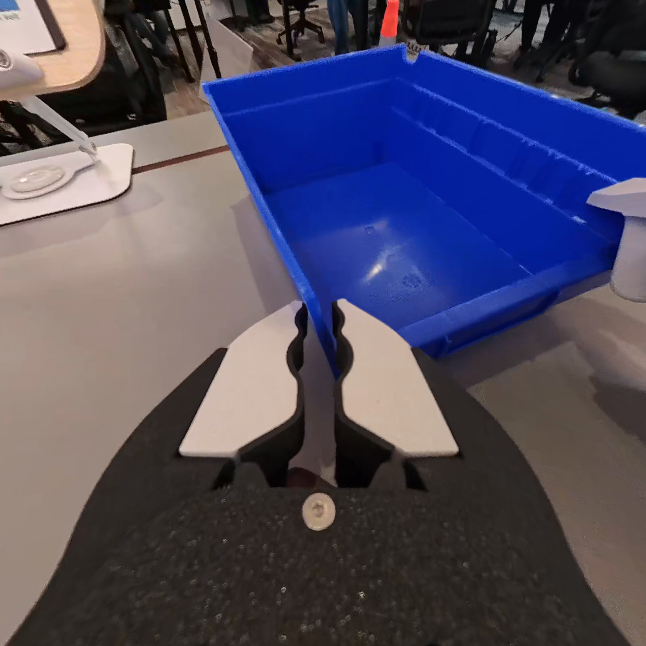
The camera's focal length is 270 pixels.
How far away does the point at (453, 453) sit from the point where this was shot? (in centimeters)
Approximately 6.3 cm

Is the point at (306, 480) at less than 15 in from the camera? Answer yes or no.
Yes

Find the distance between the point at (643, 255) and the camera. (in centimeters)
Approximately 14.4 cm

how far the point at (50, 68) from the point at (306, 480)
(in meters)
Approximately 0.393 m

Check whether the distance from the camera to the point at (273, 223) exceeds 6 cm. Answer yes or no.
Yes

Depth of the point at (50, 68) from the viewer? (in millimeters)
Approximately 236 mm

